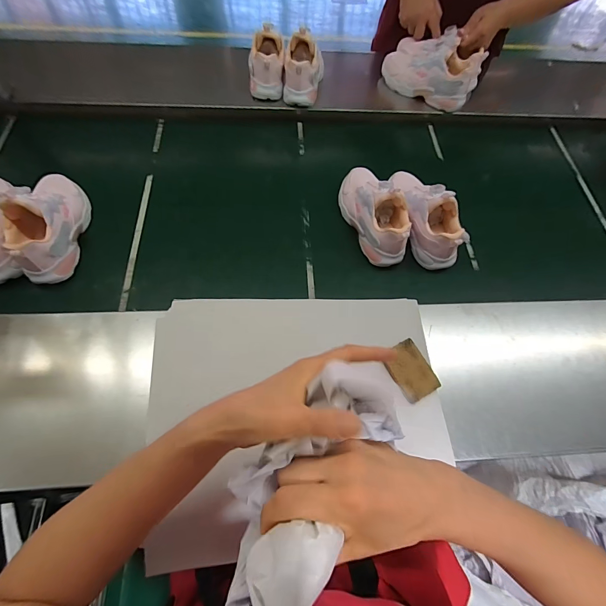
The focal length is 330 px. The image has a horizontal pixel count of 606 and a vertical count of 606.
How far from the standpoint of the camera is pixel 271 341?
460mm

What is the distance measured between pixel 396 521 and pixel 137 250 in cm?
57.3

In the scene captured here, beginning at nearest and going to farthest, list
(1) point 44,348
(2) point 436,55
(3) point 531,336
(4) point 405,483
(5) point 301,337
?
(4) point 405,483 < (5) point 301,337 < (3) point 531,336 < (2) point 436,55 < (1) point 44,348

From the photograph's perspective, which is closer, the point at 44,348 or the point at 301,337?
the point at 301,337

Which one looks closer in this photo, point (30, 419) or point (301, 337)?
point (301, 337)

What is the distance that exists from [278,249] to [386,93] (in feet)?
1.75

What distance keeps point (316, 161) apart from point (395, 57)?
285 millimetres

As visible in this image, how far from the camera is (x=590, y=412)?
1.658ft

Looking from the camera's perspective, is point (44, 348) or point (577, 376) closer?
point (577, 376)

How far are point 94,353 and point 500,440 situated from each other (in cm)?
112.5

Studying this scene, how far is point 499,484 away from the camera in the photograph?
0.68m

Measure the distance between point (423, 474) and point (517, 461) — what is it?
2.153 feet

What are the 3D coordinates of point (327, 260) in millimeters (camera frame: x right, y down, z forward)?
(46, -79, 603)

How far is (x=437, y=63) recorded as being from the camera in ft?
2.35

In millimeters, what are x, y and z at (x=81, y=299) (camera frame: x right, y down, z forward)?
(-386, -7, 571)

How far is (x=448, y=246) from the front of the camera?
21.56 inches

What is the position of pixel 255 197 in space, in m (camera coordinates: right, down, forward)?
(-0.098, -0.216, 0.669)

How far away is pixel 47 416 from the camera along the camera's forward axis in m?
1.00

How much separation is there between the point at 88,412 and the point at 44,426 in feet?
0.38

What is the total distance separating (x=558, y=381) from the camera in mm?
507

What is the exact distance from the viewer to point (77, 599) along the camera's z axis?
0.815 ft

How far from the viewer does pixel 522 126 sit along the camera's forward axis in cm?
85.1

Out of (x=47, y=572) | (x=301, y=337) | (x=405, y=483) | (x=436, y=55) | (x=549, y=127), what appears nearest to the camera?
(x=405, y=483)
